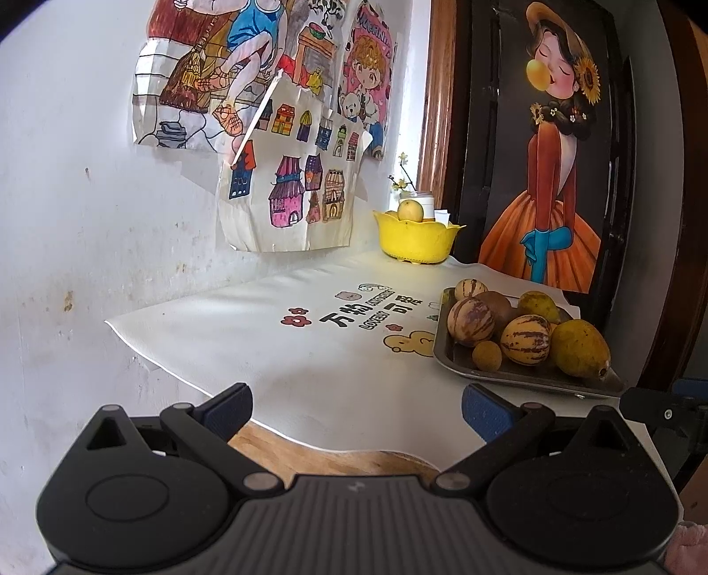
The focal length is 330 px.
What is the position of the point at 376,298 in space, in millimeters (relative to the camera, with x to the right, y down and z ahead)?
(26, -11, 443)

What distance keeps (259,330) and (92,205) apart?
206 millimetres

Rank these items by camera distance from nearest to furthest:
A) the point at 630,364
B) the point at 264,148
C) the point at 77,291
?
the point at 77,291 → the point at 264,148 → the point at 630,364

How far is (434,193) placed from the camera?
79.8 cm

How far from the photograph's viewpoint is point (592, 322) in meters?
1.197

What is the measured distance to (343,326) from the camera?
335 millimetres

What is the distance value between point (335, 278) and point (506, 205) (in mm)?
779

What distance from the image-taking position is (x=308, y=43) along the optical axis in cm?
38.9

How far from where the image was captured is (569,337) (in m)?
0.257

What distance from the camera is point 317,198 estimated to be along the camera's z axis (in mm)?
536

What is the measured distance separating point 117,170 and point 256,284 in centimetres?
24.1

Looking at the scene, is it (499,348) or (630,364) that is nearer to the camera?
(499,348)

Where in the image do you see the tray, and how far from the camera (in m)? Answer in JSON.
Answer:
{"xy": [509, 376], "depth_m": 0.233}

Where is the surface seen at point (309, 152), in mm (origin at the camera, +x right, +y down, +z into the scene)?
(-75, -247, 481)

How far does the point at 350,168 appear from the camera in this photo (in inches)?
24.23

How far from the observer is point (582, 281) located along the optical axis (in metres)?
1.111

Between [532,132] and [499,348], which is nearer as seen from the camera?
[499,348]

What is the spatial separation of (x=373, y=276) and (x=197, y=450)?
0.512 metres
